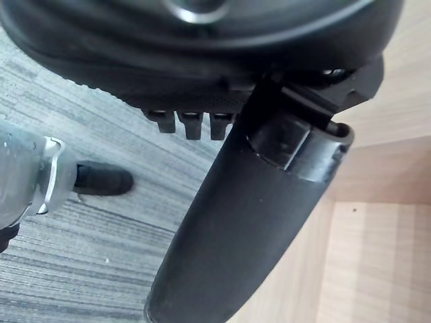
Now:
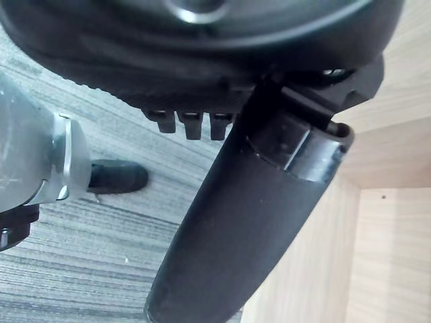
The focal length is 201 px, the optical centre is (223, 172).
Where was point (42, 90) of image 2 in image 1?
[35, 92]
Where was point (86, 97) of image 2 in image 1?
[79, 101]
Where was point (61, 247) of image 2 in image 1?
[43, 245]
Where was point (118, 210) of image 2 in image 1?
[102, 212]
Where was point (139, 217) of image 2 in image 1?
[122, 219]
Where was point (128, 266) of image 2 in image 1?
[109, 267]
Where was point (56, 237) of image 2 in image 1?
[38, 235]
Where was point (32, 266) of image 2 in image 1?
[13, 262]
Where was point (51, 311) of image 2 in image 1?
[29, 307]
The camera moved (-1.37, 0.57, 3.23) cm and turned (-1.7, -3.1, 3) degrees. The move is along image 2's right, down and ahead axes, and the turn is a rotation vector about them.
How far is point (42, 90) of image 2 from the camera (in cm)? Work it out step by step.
In image 1: (35, 92)
Lens distortion: small
Corrected for the turn = (35, 92) rotated by (1.7, 3.1, -3) degrees = (49, 98)
Shift in y = 98 − 90 = 8 px, too small to triangulate
Depth ≈ 40.6 cm
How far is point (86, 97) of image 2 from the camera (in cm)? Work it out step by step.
In image 1: (79, 101)
Lens distortion: small
Corrected for the turn = (79, 101) rotated by (1.7, 3.1, -3) degrees = (90, 104)
Shift in y = 104 − 97 = 7 px, too small to triangulate
Depth ≈ 43.5 cm
